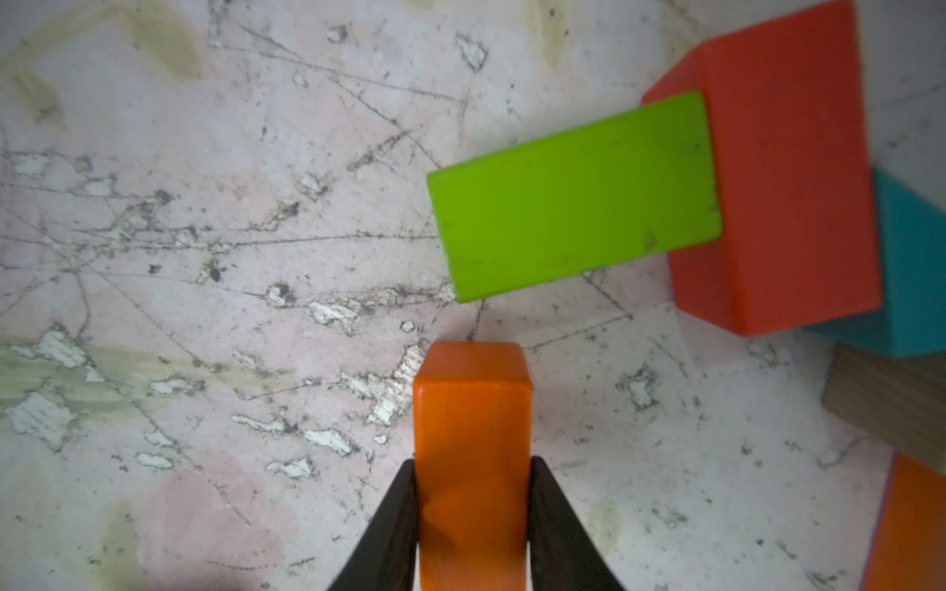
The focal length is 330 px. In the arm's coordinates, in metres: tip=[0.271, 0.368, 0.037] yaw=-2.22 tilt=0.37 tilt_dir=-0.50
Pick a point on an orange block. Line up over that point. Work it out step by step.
Orange block: at (471, 405)
Going straight down, the gripper lands at: (470, 480)
Gap right in the image ≈ 0.000 m
Gap up in the image ≈ 0.026 m
Image right, in the arm's axes = (cos(yaw), sin(yaw)) = (cos(-2.22), sin(-2.22)) = (-0.605, -0.797)
Image up, in the arm's axes = (-sin(yaw), cos(yaw)) = (0.797, -0.605)
Move = gap right × image right + gap up × image up = 0.000 × (-0.605, -0.797) + 0.026 × (0.797, -0.605) = (0.021, -0.016) m
New position = tip + move = (0.271, 0.368) + (0.021, -0.016) = (0.292, 0.352) m
Length of the move = √(0.021² + (-0.016)²) = 0.026 m
Lined up before the move (within 0.02 m)? 0.026 ≥ 0.02, so no
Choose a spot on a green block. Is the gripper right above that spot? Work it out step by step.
Green block: at (572, 200)
Going straight down, the gripper lands at: (470, 480)
Gap right in the image ≈ 0.023 m
Gap up in the image ≈ 0.071 m
Image right, in the arm's axes = (cos(yaw), sin(yaw)) = (cos(-2.22), sin(-2.22)) = (-0.605, -0.797)
Image up, in the arm's axes = (-sin(yaw), cos(yaw)) = (0.797, -0.605)
Move = gap right × image right + gap up × image up = 0.023 × (-0.605, -0.797) + 0.071 × (0.797, -0.605) = (0.043, -0.061) m
New position = tip + move = (0.271, 0.368) + (0.043, -0.061) = (0.314, 0.307) m
Length of the move = √(0.043² + (-0.061)²) = 0.075 m
Lined up (within 0.02 m)? 0.075 ≥ 0.02, so no
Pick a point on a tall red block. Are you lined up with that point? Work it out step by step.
Tall red block: at (777, 168)
Going straight down, the gripper lands at: (470, 480)
Gap right in the image ≈ 0.063 m
Gap up in the image ≈ 0.077 m
Image right, in the arm's axes = (cos(yaw), sin(yaw)) = (cos(-2.22), sin(-2.22)) = (-0.605, -0.797)
Image up, in the arm's axes = (-sin(yaw), cos(yaw)) = (0.797, -0.605)
Move = gap right × image right + gap up × image up = 0.063 × (-0.605, -0.797) + 0.077 × (0.797, -0.605) = (0.023, -0.097) m
New position = tip + move = (0.271, 0.368) + (0.023, -0.097) = (0.294, 0.271) m
Length of the move = √(0.023² + (-0.097)²) = 0.100 m
Lined up (within 0.02 m)? 0.100 ≥ 0.02, so no
